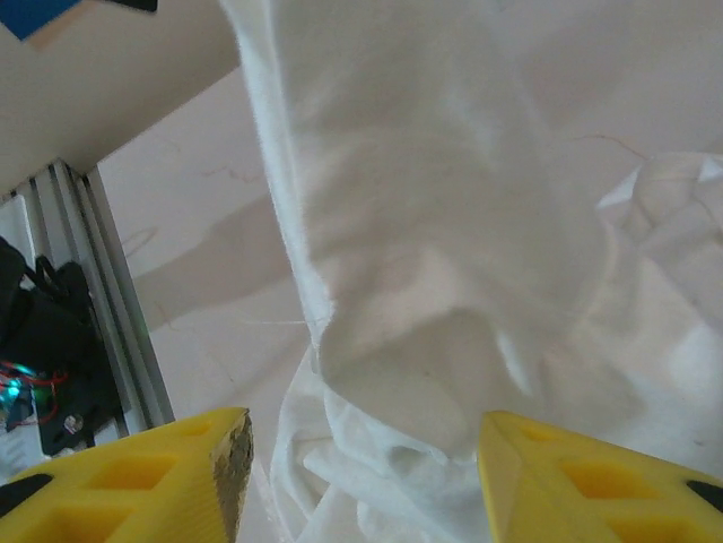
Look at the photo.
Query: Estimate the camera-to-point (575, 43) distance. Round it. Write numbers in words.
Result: forty-one centimetres
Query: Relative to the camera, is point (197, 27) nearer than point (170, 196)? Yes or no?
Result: no
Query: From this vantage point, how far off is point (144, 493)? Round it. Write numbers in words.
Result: six centimetres
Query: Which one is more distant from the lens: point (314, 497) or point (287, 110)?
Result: point (314, 497)
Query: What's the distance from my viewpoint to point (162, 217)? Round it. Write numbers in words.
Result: forty-seven centimetres
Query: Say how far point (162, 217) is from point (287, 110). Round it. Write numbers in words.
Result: forty-five centimetres
